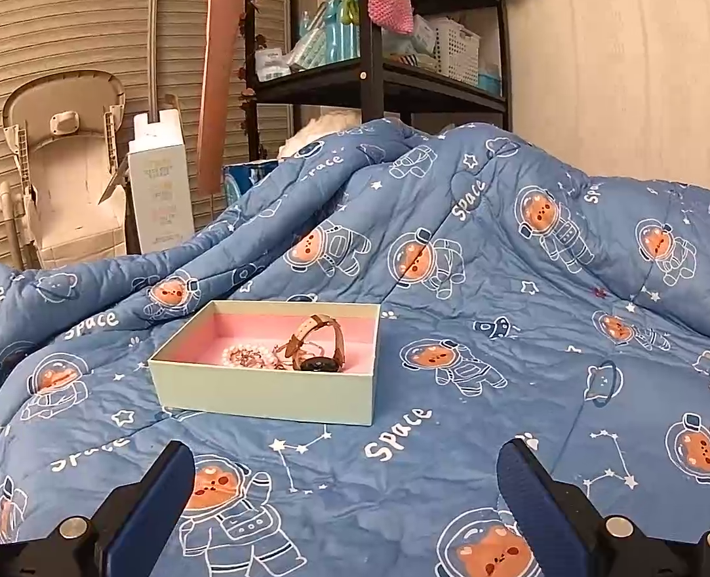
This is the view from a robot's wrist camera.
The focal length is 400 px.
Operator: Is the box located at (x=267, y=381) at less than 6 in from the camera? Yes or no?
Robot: No.
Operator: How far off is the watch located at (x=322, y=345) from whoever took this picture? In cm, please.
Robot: Around 44.7 cm.
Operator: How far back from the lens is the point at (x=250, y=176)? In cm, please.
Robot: Around 73.8 cm.
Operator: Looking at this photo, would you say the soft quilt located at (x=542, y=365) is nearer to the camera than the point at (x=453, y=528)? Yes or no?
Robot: No.
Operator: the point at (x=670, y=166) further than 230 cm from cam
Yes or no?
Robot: No.
